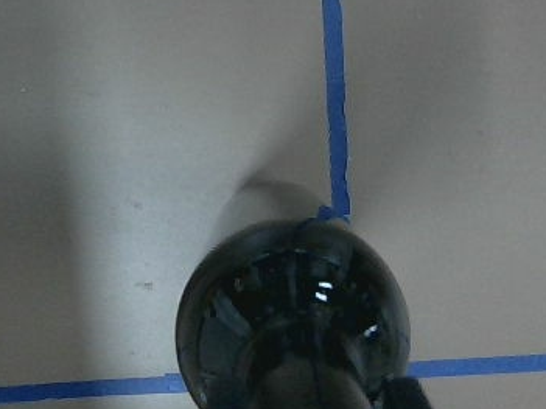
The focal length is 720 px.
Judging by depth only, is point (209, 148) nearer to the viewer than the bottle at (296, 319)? No.
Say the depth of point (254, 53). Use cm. 37.2 centimeters.
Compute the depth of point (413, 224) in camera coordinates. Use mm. 392 millimeters.
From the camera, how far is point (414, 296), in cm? 40.1 centimeters.
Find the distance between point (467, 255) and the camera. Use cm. 39.5 centimeters.
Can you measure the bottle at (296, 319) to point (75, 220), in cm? 22.6 centimeters.
